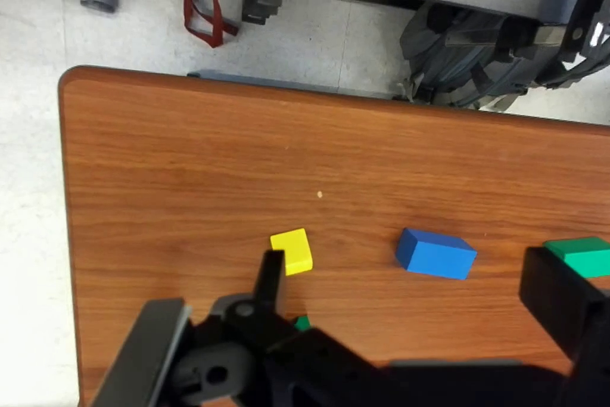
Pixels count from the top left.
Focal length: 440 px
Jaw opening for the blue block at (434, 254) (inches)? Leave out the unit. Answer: 1.4
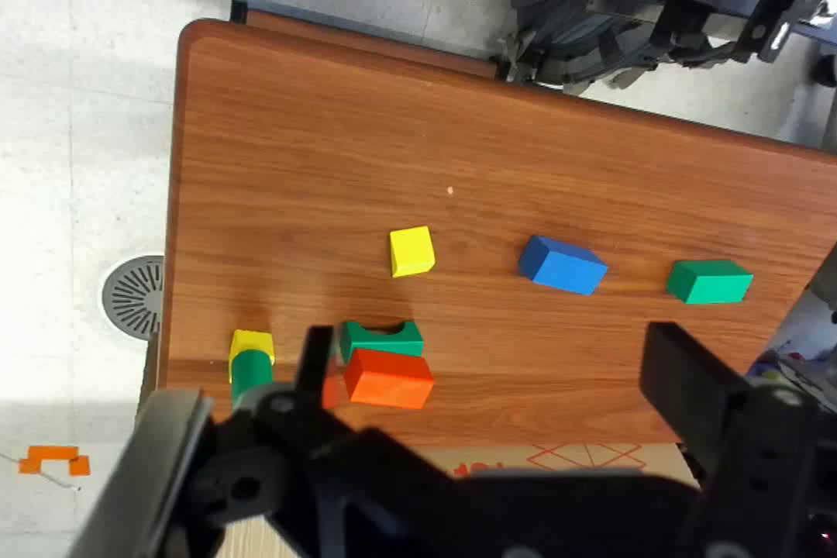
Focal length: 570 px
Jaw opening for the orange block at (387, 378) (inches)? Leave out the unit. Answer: 1.6
